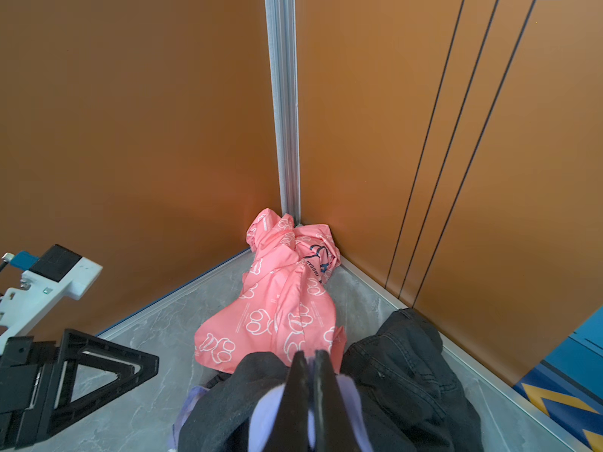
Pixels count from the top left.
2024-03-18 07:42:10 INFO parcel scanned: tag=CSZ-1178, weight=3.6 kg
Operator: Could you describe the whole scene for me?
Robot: A few pieces of crumpled fabric lie on a grey floor where two orange-brown panels meet at a metal corner strip. One piece is pink with white outlined designs, and others are dark grey and pale lavender. Black and white gripper parts show on the left, with a dark gripper tip at the bottom centre.
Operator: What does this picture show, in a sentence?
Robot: It shows crumpled pink, dark and lavender fabric on a grey floor in a corner, seen from a camera near a gripper.
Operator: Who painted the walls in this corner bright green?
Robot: The walls aren't green; they're an orange-brown colour.
Operator: camera to the point at (211, 42) distance pls
Roughly is fine. Tell me briefly.
Robot: Looks like 47 cm.
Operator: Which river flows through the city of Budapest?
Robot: The Danube
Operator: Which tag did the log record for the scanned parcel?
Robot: CSZ-1178
Operator: Please tell me the depth of the aluminium corner post @ (285, 117) as seen from the camera. Roughly is fine. Tell me briefly.
Robot: 62 cm or so.
